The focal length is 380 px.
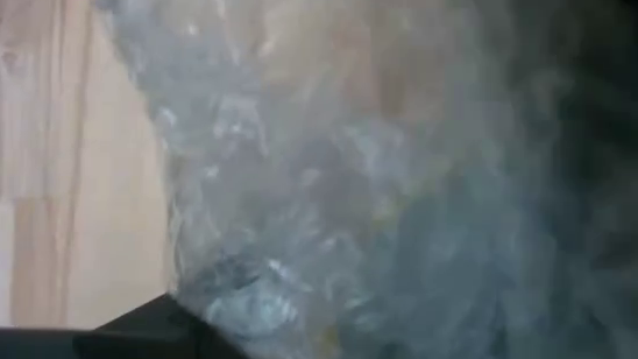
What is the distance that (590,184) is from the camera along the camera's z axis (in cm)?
16.8

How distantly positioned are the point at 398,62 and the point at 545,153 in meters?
0.08

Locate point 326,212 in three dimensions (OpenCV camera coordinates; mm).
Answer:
(4, 14, 164)

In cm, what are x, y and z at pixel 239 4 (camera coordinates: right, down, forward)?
(-3.6, -7.9, 17.3)

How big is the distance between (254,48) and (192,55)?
2.7 cm

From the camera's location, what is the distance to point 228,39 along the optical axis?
0.561ft

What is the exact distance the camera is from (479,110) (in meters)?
0.17

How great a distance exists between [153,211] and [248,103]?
0.06 meters

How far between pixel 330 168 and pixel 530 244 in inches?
3.78

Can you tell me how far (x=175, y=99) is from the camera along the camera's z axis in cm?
16.9

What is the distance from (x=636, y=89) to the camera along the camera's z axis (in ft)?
0.56

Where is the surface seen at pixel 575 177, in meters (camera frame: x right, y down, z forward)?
(0.118, -0.001, 0.169)

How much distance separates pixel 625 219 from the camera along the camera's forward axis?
164 mm

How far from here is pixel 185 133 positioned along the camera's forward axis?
167mm

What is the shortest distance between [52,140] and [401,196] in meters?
0.15

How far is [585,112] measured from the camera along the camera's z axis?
0.17 meters

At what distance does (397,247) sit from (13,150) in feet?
0.56

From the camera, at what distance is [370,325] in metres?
0.16
